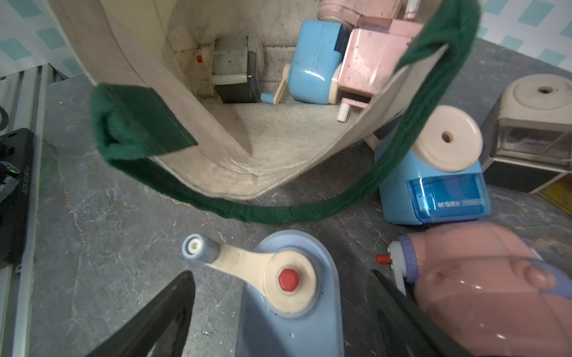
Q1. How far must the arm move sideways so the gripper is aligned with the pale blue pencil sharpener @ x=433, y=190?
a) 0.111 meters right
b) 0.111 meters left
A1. a

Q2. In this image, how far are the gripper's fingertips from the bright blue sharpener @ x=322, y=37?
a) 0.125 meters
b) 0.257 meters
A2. b

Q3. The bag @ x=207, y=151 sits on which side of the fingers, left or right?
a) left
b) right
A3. a

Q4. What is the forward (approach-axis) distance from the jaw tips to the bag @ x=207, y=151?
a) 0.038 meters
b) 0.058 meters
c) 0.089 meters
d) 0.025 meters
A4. b

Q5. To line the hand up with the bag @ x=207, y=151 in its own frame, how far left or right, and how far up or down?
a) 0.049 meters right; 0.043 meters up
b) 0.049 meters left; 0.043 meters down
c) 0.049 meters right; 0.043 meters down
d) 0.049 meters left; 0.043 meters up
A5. d

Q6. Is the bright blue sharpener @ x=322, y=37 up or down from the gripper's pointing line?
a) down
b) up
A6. b

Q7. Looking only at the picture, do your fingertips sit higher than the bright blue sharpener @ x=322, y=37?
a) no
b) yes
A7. a

